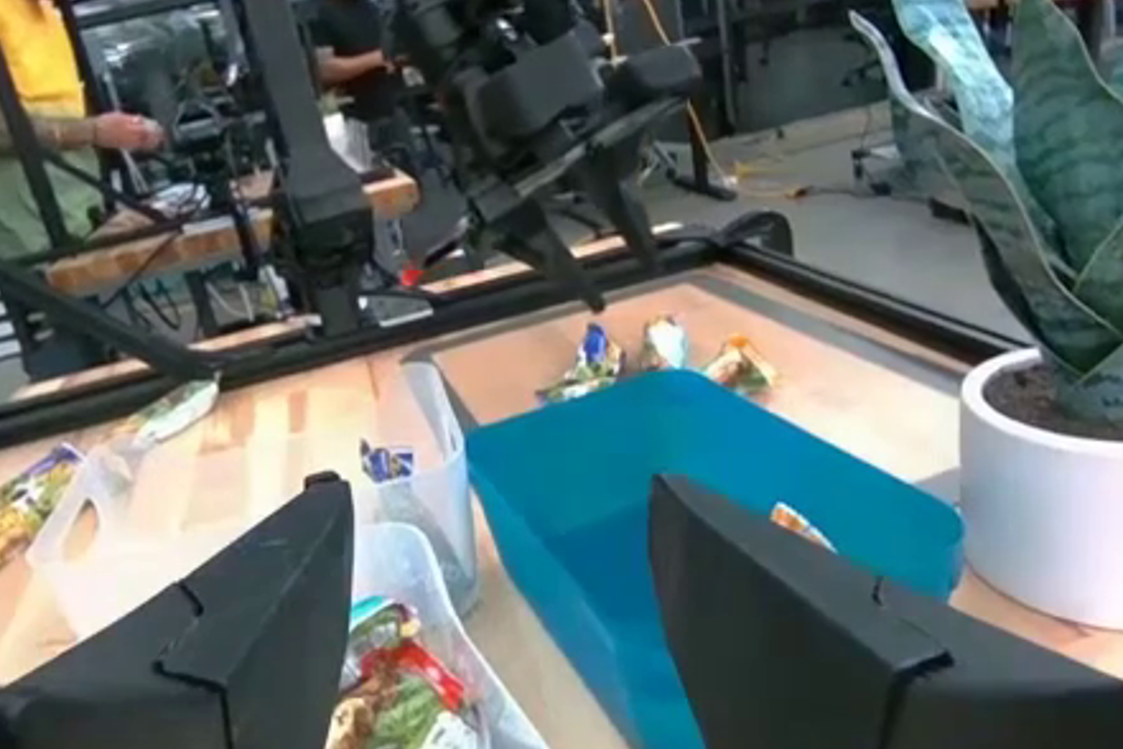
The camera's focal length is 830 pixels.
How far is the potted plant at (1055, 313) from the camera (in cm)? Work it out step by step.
Physical span ≈ 21.0 cm
Edges: (1055, 6), (1055, 615)
Span in the image = 615 − 6 = 609 px
Depth = focal length × physical span ÷ span in the image = 830 × 21.0 ÷ 609 = 28.6 cm
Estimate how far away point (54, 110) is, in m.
1.858
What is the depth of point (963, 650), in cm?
6.3
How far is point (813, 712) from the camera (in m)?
0.070
